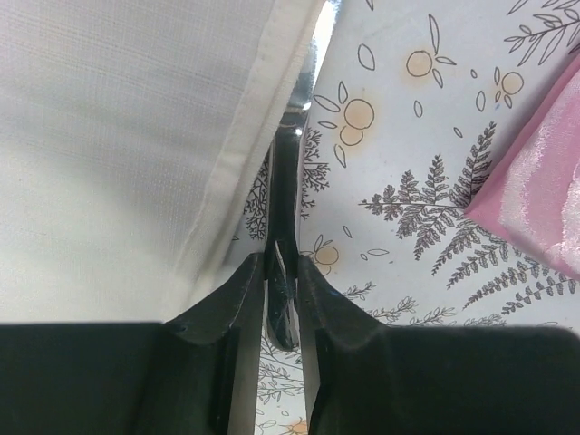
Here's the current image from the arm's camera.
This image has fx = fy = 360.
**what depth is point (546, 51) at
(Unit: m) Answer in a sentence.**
Looking through the camera, point (546, 51) is about 0.114 m away.

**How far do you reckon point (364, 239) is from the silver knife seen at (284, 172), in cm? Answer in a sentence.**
Going straight from point (364, 239) to the silver knife seen at (284, 172) covers 4.6 cm.

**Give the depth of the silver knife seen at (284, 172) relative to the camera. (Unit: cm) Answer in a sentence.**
The silver knife seen at (284, 172) is at a depth of 13.0 cm.

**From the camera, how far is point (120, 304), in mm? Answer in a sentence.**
Relative to the camera, point (120, 304) sits at a depth of 157 mm.

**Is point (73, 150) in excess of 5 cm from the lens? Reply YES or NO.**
YES.

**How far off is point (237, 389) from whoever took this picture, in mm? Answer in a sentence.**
Measured from the camera, point (237, 389) is 62 mm away.

